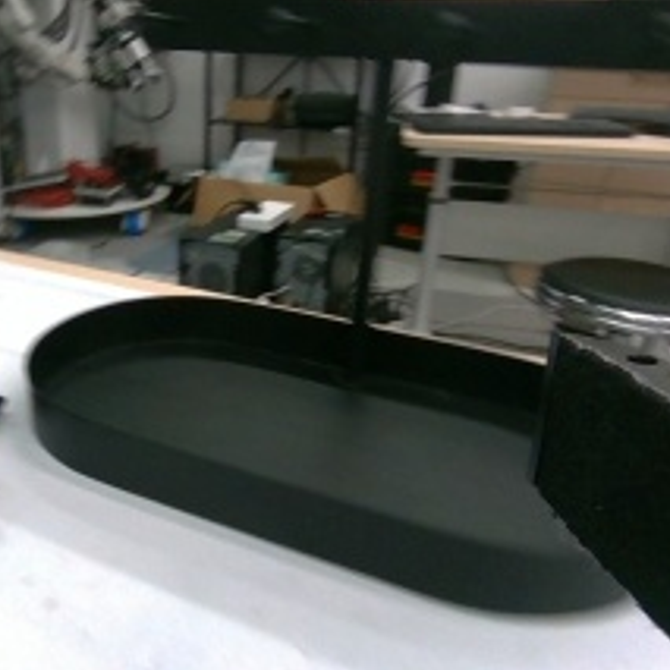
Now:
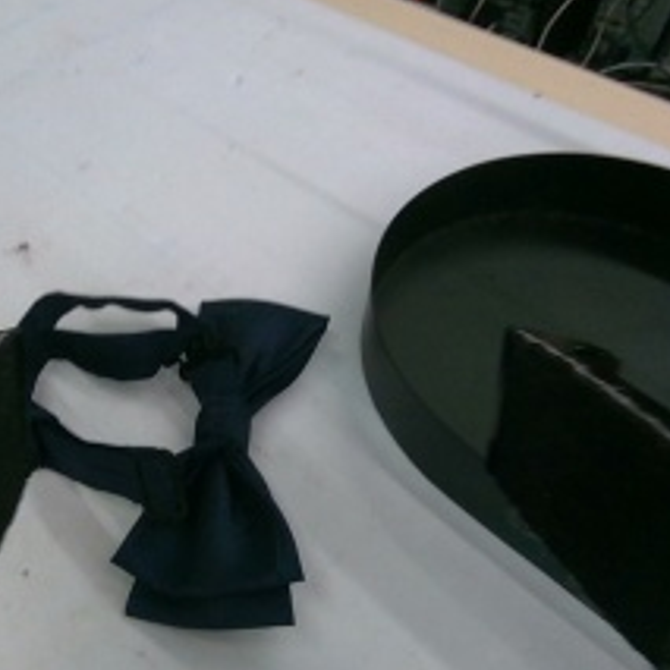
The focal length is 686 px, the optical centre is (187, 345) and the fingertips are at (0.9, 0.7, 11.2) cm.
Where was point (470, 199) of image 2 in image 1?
[105, 335]
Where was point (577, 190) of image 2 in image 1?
[175, 325]
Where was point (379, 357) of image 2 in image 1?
[46, 412]
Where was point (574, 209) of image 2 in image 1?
[175, 337]
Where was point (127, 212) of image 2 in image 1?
out of view
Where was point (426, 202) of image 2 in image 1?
[67, 333]
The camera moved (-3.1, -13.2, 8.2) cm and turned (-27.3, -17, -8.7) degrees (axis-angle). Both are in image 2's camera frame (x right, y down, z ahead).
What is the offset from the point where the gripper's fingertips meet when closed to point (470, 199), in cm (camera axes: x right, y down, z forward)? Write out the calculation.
Same point in image 1: (105, 335)
Lens distortion: small
With the camera's turn undone = (105, 335) rotated by (27.3, 17, 8.7) degrees = (348, -23)
Shift in y = -23 − 199 = -222 px
Pixels from centre = -23 − 345 = -368 px
Depth = (focal length × move down − pixels from centre × move ahead) / shift = (686 × (-13.2) − (-368) × 8.2) / (-222) = (-9055.2 − (-3017.6)) / (-222) = -6037.6 / (-222) = 27.2 cm
Right of the camera = (x − centre x) × depth / focal length = (470 − 187) × 27.2 / 686 = 11.2 cm
Down from the camera = (y − centre y) × depth / focal length = (199 − 345) × 27.2 / 686 = -5.8 cm
Offset = (right, down, depth) − fingertips = (11.2, -5.8, 27.2) − (0.9, 0.7, 11.2) = (10.3, -6.5, 16.0) cm
Between the fingers? no
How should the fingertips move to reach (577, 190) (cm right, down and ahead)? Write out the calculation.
Same point in image 1: (175, 325)
Lens distortion: small
With the camera's turn undone = (175, 325) rotated by (27.3, 17, 8.7) degrees = (434, -30)
Shift in y = -30 − 190 = -220 px
Pixels from centre = -30 − 345 = -375 px
Depth = (focal length × move down − pixels from centre × move ahead) / shift = (686 × (-13.2) − (-375) × 8.2) / (-220) = (-9055.2 − (-3075)) / (-220) = -5980.2 / (-220) = 27.2 cm
Right of the camera = (x − centre x) × depth / focal length = (577 − 187) × 27.2 / 686 = 15.5 cm
Down from the camera = (y − centre y) × depth / focal length = (190 − 345) × 27.2 / 686 = -6.1 cm
Offset = (right, down, depth) − fingertips = (15.5, -6.1, 27.2) − (0.9, 0.7, 11.2) = (14.6, -6.8, 16.0) cm
Between the fingers? no
